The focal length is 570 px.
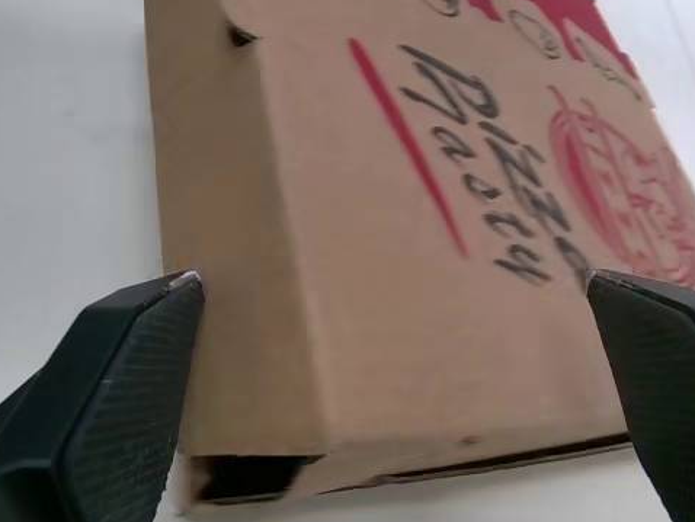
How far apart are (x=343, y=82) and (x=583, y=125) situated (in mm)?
98

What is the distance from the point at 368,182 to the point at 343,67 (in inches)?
1.26

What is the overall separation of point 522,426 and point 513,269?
35mm

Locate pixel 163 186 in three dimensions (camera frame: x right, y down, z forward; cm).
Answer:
(-3.9, -1.6, 12.1)

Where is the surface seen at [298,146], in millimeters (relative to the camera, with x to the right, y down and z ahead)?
(-9, -21, 105)

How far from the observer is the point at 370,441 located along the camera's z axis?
8.3 cm

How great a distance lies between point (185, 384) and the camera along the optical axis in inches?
3.71

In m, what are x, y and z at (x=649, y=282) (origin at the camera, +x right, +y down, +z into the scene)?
(0.047, 0.003, 0.089)

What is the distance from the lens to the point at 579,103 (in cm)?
18.9

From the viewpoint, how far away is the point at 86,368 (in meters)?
0.066

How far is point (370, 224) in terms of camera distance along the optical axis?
0.106 metres

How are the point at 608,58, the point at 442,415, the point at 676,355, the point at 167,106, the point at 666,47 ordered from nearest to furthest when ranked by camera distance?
the point at 676,355, the point at 442,415, the point at 167,106, the point at 608,58, the point at 666,47

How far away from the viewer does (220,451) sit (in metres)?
0.092

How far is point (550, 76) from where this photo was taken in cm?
18.7

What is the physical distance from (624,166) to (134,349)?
170 mm

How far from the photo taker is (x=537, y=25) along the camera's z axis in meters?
0.202

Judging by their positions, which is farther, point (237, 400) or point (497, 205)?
point (497, 205)

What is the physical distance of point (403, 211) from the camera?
0.115 meters

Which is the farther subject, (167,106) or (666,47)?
(666,47)

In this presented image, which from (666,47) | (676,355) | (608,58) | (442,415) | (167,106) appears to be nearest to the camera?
(676,355)

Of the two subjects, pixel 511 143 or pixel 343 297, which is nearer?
pixel 343 297
